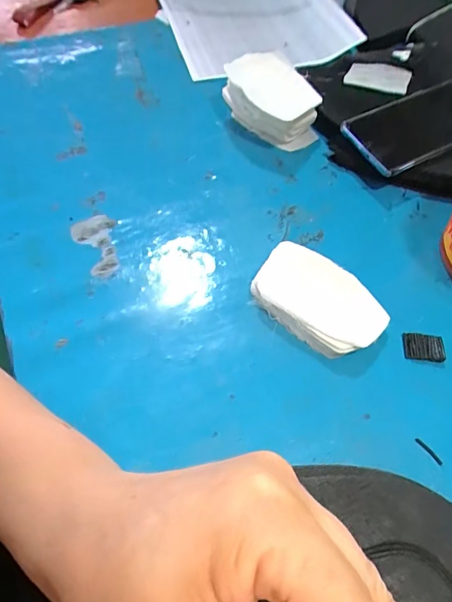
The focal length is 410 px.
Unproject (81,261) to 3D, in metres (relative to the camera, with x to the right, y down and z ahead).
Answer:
(-0.117, -0.032, 0.336)

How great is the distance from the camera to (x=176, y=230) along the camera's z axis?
0.359 m

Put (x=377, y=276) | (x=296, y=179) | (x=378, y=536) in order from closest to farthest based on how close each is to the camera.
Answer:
(x=378, y=536)
(x=377, y=276)
(x=296, y=179)

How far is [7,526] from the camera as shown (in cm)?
14.1

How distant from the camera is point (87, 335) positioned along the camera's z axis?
0.301 meters

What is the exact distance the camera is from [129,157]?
1.348 ft

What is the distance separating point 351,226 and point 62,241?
24.4 cm

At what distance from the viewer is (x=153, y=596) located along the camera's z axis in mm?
108

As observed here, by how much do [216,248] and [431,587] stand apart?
259 millimetres

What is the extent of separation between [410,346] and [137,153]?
1.006ft

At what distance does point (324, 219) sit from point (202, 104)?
0.611 feet

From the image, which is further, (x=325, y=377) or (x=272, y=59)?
(x=272, y=59)

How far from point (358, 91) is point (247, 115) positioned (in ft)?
0.376

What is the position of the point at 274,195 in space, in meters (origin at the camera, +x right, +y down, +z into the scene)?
(0.044, -0.096, 0.375)

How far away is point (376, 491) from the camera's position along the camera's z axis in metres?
0.229

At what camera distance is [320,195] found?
375 millimetres

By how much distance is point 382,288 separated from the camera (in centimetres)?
33.0

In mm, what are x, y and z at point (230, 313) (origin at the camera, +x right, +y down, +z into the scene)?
(4, 9, 315)

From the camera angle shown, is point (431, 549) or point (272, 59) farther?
point (272, 59)

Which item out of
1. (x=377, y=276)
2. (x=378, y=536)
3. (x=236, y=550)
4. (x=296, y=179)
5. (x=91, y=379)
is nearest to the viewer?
(x=236, y=550)

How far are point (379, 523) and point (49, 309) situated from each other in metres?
0.259

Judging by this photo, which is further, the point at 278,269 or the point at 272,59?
the point at 272,59

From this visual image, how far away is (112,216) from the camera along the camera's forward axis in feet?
1.191
